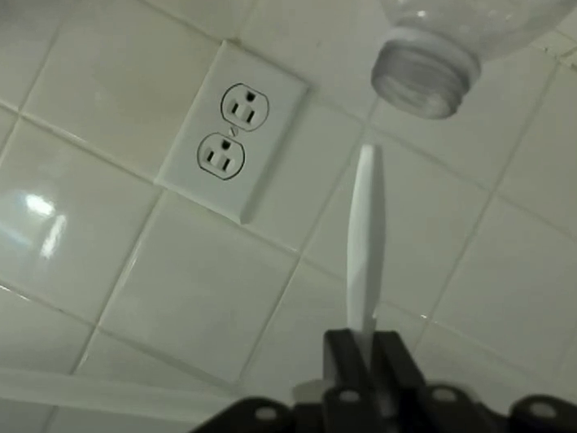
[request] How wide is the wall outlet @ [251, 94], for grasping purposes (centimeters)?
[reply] approximately 6.7 centimeters
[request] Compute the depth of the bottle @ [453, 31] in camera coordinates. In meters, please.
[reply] approximately 0.149 meters
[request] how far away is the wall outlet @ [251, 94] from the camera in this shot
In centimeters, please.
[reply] approximately 42.6 centimeters
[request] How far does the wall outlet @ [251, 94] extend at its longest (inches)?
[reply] approximately 4.3 inches
